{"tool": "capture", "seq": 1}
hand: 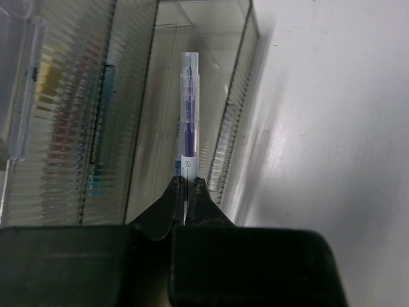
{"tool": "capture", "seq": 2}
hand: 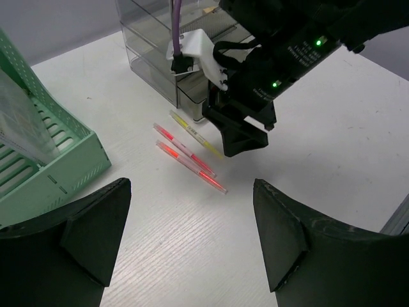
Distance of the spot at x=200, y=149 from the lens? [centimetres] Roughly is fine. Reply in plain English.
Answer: From the lens, the spot at x=200, y=149 is about 45 centimetres away.
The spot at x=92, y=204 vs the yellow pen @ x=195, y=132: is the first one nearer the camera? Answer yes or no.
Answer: Yes.
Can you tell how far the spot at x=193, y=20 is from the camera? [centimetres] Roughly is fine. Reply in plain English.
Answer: As far as I can tell, the spot at x=193, y=20 is 41 centimetres from the camera.
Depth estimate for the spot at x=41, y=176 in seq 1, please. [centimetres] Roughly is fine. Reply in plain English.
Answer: The camera sees the spot at x=41, y=176 in seq 1 at a depth of 14 centimetres.
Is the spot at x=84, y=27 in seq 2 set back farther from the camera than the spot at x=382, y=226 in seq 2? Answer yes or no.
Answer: Yes.
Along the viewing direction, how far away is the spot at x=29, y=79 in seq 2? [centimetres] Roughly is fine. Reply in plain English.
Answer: The spot at x=29, y=79 in seq 2 has a depth from the camera of 42 centimetres.
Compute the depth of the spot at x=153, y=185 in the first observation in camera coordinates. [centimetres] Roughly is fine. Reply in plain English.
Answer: The range from the camera to the spot at x=153, y=185 in the first observation is 27 centimetres.
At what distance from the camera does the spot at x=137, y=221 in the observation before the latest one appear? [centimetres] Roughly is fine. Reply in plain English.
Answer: The distance between the lens and the spot at x=137, y=221 in the observation before the latest one is 8 centimetres.
